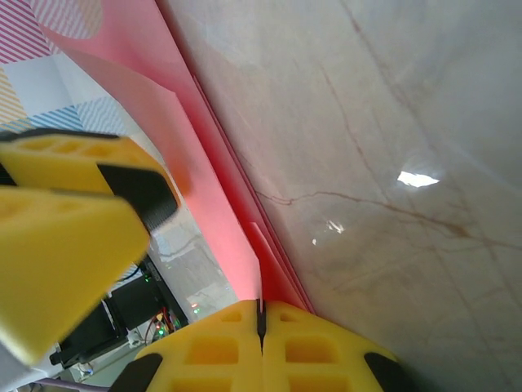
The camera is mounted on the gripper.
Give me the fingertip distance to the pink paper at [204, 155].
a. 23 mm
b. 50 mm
b

